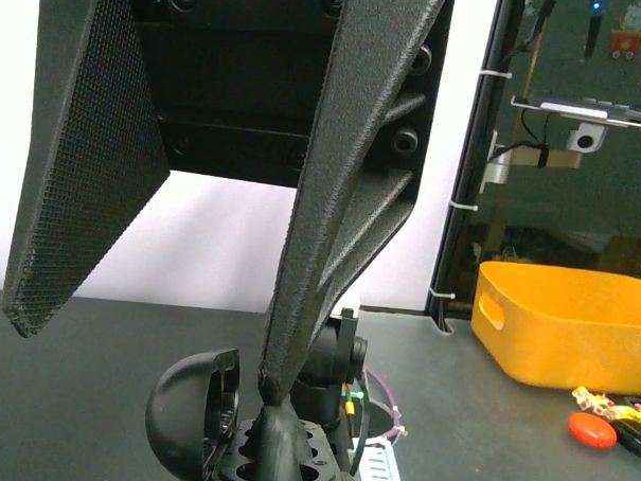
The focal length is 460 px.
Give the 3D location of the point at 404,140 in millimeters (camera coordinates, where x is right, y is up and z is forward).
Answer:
(22, 27, 126)

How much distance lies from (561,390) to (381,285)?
0.31 metres

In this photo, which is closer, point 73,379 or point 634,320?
point 73,379

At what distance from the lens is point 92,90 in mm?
104

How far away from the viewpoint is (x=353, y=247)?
0.368ft

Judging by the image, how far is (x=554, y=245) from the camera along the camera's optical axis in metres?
2.52

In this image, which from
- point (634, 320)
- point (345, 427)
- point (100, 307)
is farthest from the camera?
point (634, 320)

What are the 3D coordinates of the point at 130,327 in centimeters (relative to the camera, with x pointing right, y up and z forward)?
(-28.4, -13.1, 66.4)

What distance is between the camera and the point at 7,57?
650mm

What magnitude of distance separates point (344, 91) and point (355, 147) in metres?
0.01

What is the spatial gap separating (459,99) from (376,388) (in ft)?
1.51

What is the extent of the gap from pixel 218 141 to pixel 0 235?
77.4cm

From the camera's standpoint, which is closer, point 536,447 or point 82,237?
point 82,237

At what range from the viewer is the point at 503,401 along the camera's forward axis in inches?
25.01

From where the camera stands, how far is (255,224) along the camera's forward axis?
0.77 m

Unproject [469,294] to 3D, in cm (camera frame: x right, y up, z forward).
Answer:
(26.3, -9.5, 84.6)

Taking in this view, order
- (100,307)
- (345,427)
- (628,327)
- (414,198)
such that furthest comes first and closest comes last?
(100,307), (628,327), (345,427), (414,198)

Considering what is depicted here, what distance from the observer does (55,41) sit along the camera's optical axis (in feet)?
0.32

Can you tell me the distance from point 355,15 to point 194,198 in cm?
69.4

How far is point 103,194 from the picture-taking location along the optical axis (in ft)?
0.38

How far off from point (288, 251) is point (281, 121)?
0.06 metres

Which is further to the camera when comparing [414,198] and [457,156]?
[457,156]

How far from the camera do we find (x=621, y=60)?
236.1cm
